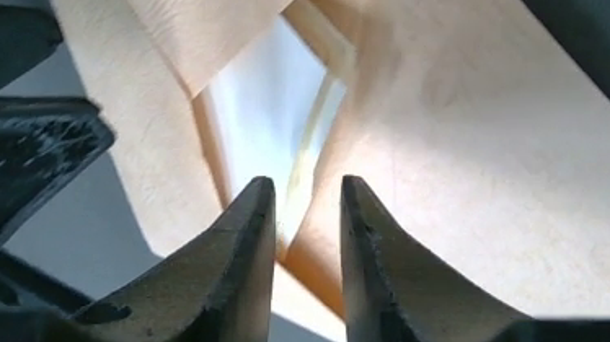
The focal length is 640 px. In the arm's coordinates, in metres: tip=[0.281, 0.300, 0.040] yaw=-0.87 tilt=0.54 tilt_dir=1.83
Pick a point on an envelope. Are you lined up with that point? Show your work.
Envelope: pixel (495, 150)
Spot straight below the gripper: (353, 129)
Gap right in the image ≈ 0.036 m
Gap up in the image ≈ 0.007 m (measured parallel to the ground, though from here the point appears below the landing spot)
Image right, in the arm's axes = (cos(yaw), sin(yaw)) = (cos(-0.87), sin(-0.87)) = (0.645, -0.764)
Image up, in the arm's axes = (-sin(yaw), cos(yaw)) = (0.764, 0.645)
Move = gap right × image right + gap up × image up = 0.036 × (0.645, -0.764) + 0.007 × (0.764, 0.645) = (0.029, -0.023) m
Goal = tip + move = (0.281, 0.300) + (0.029, -0.023) = (0.310, 0.277) m
Distance to move = √(0.029² + (-0.023)²) = 0.037 m
Lined up (within 0.02 m)? 0.037 ≥ 0.02, so no
